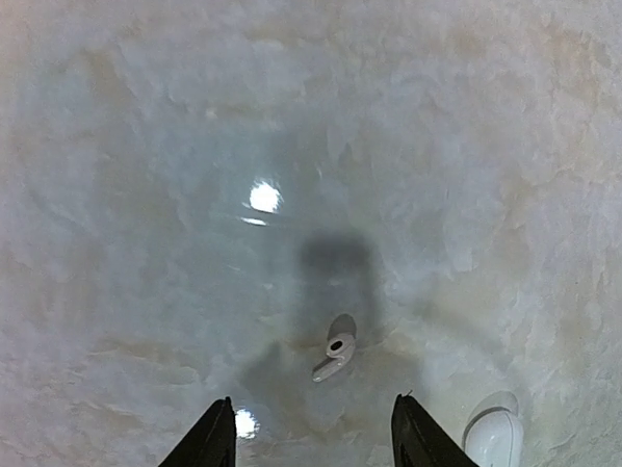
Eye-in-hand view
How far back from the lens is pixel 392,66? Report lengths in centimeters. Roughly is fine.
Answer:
19cm
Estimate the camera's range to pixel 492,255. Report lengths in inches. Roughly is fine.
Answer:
7in
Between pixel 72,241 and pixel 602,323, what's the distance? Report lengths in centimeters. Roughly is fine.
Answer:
36cm
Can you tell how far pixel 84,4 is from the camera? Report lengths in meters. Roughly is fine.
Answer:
0.18m
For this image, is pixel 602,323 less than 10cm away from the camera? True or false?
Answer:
False
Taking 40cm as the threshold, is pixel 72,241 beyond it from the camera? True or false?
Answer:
False
